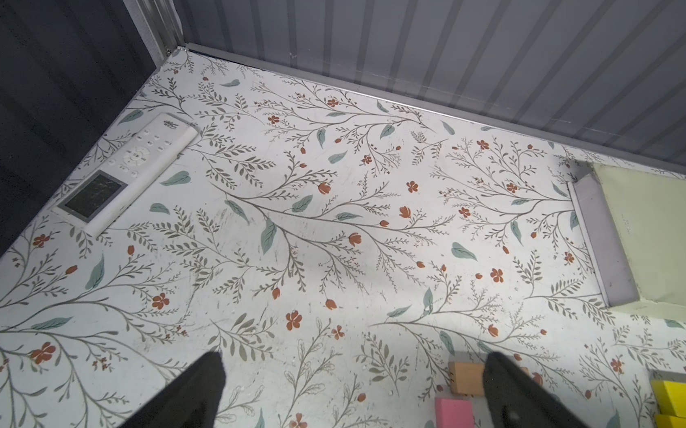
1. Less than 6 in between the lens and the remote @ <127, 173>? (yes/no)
no
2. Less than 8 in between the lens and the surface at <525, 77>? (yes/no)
no
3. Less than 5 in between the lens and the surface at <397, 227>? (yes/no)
no
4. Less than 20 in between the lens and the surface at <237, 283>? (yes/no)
yes
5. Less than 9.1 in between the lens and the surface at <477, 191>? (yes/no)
no
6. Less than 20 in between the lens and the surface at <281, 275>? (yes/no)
yes
